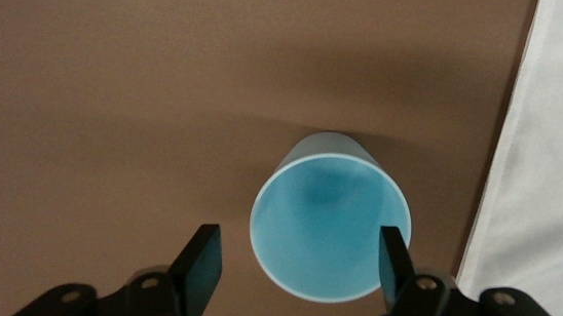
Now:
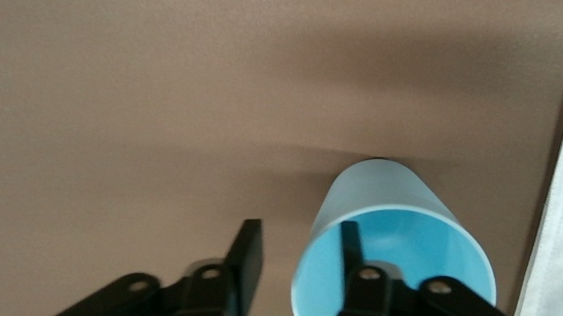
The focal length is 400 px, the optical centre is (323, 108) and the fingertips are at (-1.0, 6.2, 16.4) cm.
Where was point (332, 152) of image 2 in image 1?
[290, 125]
